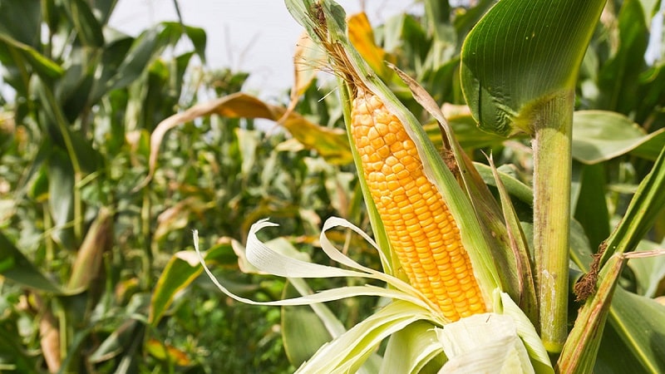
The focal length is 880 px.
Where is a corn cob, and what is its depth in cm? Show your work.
Pixel: (414, 211)
Endpoints: (357, 90), (464, 316)
Apparent span = √((464 − 357)² + (316 − 90)²) = 250 px
True span ≈ 16.0 cm
Distance from the camera = focal length × true span / apparent span = 880 × 16.0 / 250 = 56.3 cm
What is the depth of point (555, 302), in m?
0.532
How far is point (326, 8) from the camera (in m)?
0.553
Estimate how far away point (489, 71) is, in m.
0.539
